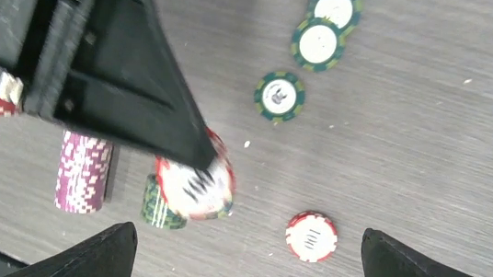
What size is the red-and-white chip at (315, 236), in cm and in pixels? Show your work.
Actual size ≈ 4.1 cm
Endpoints: (286, 236), (337, 236)
Apparent size = 337 - 286 = 51 px
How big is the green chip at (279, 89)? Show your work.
Actual size ≈ 4.0 cm
Endpoints: (279, 71), (279, 121)
Apparent size = 121 - 71 = 50 px
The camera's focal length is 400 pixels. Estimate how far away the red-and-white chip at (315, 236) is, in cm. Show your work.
Depth = focal length * actual size / apparent size = 400 * 4.1 / 51 = 32.2 cm
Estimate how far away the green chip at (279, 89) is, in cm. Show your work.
Depth = focal length * actual size / apparent size = 400 * 4.0 / 50 = 32.0 cm
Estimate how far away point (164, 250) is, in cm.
36.8
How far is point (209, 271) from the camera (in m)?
0.363
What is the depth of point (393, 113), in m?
0.306
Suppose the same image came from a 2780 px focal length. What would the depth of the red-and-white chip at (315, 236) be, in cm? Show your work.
Depth = focal length * actual size / apparent size = 2780 * 4.1 / 51 = 223.5 cm
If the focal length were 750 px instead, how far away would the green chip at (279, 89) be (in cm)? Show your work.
Depth = focal length * actual size / apparent size = 750 * 4.0 / 50 = 60.0 cm
